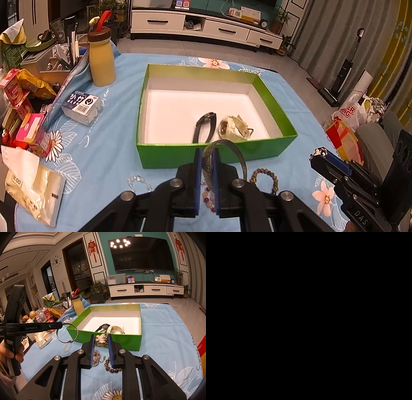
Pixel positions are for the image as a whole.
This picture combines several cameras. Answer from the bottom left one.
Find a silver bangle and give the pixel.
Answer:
(67,332)

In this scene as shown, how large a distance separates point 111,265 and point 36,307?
421.2 cm

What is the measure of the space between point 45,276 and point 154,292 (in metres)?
4.506

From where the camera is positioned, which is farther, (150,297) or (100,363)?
(150,297)

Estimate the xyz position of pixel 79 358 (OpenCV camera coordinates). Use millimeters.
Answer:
(-23, 42, 70)

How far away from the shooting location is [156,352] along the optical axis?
0.186 meters

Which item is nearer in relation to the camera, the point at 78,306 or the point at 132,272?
the point at 78,306

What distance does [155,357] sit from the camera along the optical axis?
17.5 centimetres

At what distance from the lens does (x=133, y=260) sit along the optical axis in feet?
4.931

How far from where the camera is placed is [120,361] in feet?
0.219

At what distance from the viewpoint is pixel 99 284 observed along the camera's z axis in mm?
1985

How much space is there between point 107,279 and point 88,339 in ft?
5.849

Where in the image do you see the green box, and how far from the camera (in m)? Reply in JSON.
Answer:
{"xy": [128, 342], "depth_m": 0.212}

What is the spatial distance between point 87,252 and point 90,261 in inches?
13.03

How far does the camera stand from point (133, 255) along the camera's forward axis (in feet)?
4.658

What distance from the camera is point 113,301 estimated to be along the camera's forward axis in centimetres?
192.8

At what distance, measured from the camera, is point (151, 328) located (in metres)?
0.285

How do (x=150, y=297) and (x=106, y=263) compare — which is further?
(x=106, y=263)

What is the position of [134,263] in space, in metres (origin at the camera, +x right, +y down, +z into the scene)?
(0.806, -1.290, 1.548)

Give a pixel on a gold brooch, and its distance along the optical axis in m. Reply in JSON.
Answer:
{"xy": [101, 340], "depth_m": 0.121}
